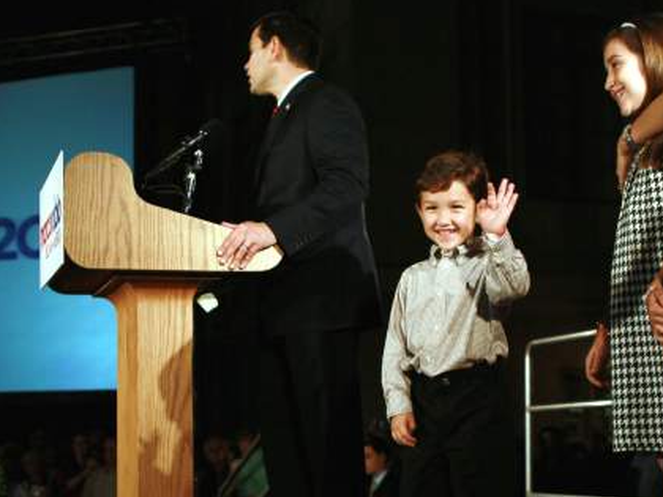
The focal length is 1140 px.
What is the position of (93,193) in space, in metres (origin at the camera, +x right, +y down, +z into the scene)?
(-0.51, -0.12, 2.46)

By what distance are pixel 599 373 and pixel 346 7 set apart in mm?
8015

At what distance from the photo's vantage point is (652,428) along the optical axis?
7.74 feet

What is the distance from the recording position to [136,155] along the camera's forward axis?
29.5 feet

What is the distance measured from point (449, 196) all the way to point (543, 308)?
27.9ft

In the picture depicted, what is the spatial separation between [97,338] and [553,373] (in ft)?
13.8

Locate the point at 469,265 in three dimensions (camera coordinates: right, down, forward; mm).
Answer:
(269, 34, 2206)

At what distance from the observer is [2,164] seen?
9.14m

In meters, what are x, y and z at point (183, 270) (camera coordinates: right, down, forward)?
(-0.33, 0.05, 2.54)

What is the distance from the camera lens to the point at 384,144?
996 centimetres

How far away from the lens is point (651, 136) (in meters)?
2.37

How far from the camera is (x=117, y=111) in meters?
9.10

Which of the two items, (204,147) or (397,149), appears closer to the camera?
(204,147)

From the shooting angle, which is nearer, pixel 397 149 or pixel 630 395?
pixel 630 395

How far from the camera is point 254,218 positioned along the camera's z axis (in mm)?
2903

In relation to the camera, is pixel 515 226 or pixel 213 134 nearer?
pixel 213 134

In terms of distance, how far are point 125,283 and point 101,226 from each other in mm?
198

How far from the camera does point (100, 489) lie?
7503 mm

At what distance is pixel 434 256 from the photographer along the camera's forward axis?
2.28 meters

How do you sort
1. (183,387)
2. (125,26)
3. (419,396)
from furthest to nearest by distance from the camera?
(125,26) → (183,387) → (419,396)

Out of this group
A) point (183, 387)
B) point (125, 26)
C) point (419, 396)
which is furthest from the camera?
point (125, 26)

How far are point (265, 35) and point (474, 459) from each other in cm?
137

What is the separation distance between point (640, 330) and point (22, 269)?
7307mm
